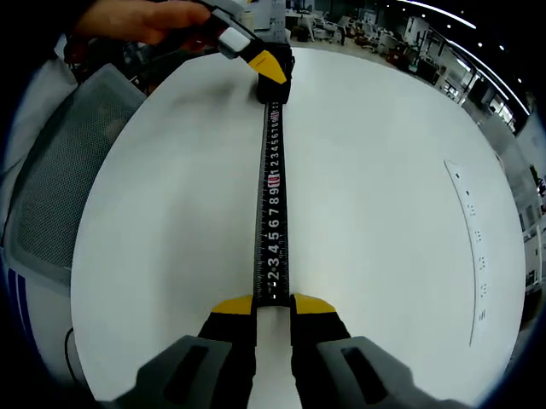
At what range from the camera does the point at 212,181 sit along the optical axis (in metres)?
0.171

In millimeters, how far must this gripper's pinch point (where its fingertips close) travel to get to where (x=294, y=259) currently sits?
29

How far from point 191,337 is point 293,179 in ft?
0.499

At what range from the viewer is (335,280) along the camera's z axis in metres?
0.134

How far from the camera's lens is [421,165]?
18.7 cm

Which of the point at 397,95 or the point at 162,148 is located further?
the point at 397,95

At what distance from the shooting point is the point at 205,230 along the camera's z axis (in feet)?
0.493

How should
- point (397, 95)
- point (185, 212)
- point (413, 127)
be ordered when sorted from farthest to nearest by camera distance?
1. point (397, 95)
2. point (413, 127)
3. point (185, 212)

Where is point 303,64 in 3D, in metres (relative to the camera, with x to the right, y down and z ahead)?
(0.059, -0.325, 0.301)

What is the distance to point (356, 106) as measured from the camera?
0.230m

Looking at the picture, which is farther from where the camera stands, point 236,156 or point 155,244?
point 236,156

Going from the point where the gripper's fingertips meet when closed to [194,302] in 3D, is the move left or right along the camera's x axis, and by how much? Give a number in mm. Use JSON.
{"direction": "left", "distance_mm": 71}

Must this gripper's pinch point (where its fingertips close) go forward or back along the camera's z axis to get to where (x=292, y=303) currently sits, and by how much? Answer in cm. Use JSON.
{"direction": "back", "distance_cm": 3.1}

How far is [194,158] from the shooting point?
0.601 feet

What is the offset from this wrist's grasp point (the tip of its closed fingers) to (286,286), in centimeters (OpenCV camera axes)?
(0.2, -1.1, -1.4)

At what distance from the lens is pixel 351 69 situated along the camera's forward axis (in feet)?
1.011

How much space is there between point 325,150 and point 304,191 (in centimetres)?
6.0

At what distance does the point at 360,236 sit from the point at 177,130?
25.8 cm

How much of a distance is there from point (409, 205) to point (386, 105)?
0.691 feet

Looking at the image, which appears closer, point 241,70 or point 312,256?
point 312,256

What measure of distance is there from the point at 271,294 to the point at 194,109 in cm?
26.9

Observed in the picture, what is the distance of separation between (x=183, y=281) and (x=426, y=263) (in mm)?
237

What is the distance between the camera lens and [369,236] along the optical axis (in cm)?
14.8

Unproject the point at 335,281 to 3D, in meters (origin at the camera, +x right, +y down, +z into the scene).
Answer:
(0.048, 0.058, 0.134)

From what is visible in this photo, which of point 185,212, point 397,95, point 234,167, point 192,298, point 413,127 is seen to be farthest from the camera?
point 397,95

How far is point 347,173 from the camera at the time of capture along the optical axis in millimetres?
175

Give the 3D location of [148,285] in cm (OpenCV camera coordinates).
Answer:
(-12.0, 7.1, 12.7)
